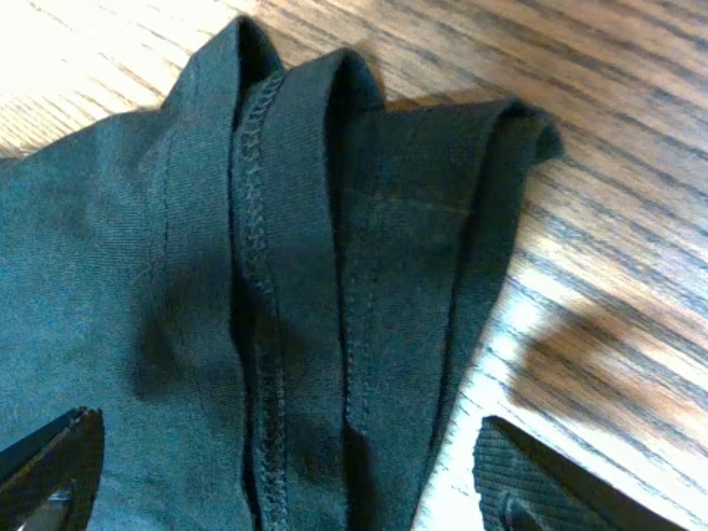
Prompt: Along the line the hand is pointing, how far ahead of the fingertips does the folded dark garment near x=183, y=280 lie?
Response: Approx. 0.027 m.

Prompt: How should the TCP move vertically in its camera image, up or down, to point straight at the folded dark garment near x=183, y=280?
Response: Move up in the image.

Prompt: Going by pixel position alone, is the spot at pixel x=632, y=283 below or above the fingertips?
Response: In the image, the spot at pixel x=632, y=283 is above the fingertips.

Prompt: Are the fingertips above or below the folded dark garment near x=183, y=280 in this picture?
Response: The fingertips appear below the folded dark garment near x=183, y=280 in the picture.

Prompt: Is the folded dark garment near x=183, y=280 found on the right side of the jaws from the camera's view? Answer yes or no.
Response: no

